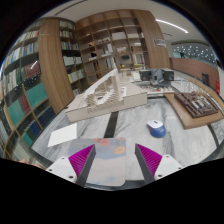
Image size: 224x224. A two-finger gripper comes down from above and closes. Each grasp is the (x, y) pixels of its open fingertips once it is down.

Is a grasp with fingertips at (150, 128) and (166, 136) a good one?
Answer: No

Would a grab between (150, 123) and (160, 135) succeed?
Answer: No

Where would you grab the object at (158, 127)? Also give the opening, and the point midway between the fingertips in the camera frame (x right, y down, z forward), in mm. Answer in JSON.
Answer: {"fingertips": [[148, 132], [167, 131]], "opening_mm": 85, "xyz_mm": [196, 86, 330]}

